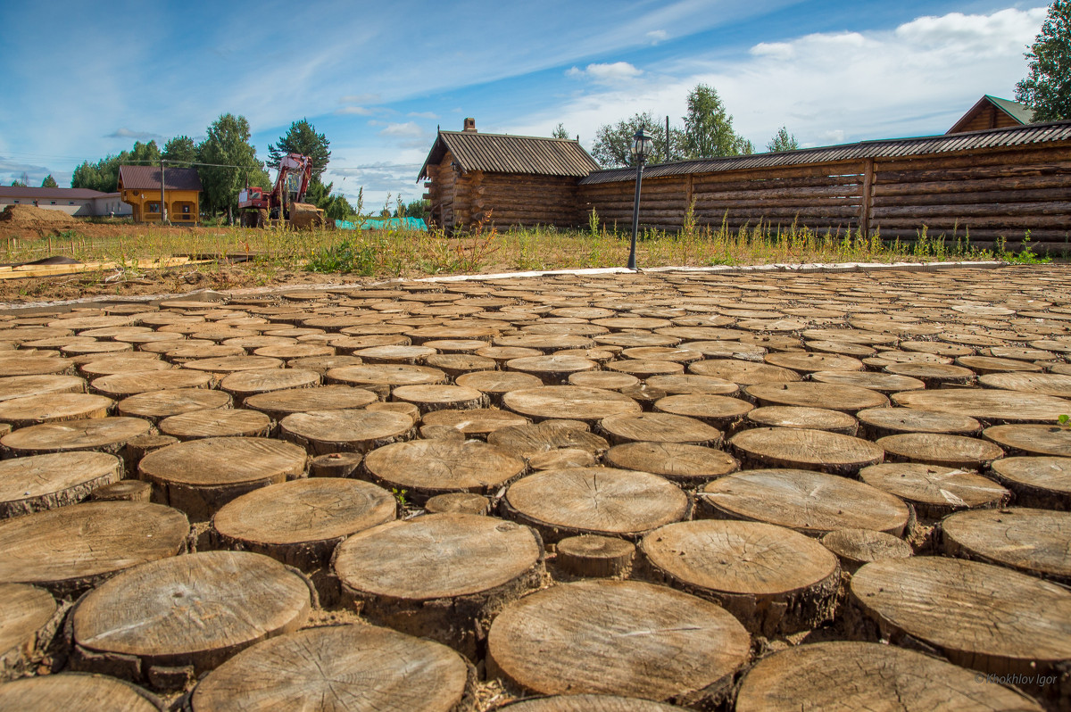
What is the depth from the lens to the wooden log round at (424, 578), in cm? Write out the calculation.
Edge pixels: (331, 566), (545, 566)
True size parallel to the image plane ~ 35.6 cm
Size in the image = 545 - 331 = 214 px
Focal length ~ 630 px
Distance = focal length * true size / size in the image = 630 * 35.6 / 214 = 104.8 cm
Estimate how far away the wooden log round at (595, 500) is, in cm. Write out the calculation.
Edge pixels: (502, 504), (688, 502)
True size parallel to the image plane ~ 39.1 cm
Size in the image = sqrt((688 - 502)**2 + (504 - 502)**2) = 186 px
Distance = focal length * true size / size in the image = 630 * 39.1 / 186 = 132.4 cm
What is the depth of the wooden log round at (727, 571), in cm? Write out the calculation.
Edge pixels: (640, 544), (837, 594)
True size parallel to the image plane ~ 34.4 cm
Size in the image = sqrt((837 - 640)**2 + (594 - 544)**2) = 203 px
Distance = focal length * true size / size in the image = 630 * 34.4 / 203 = 106.8 cm
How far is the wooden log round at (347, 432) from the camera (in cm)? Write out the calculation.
Edge pixels: (279, 434), (414, 427)
True size parallel to the image plane ~ 37.2 cm
Size in the image = sqrt((414 - 279)**2 + (434 - 427)**2) = 135 px
Distance = focal length * true size / size in the image = 630 * 37.2 / 135 = 173.6 cm
